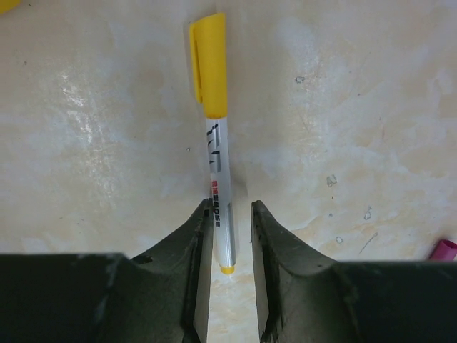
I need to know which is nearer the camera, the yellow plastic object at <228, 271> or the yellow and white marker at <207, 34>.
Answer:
the yellow and white marker
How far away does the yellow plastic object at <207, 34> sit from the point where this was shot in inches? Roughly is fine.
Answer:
approx. 4 inches
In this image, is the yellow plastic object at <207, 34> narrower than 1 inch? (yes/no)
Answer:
yes
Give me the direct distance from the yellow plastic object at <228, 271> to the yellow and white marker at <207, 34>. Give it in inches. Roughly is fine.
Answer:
approx. 5 inches
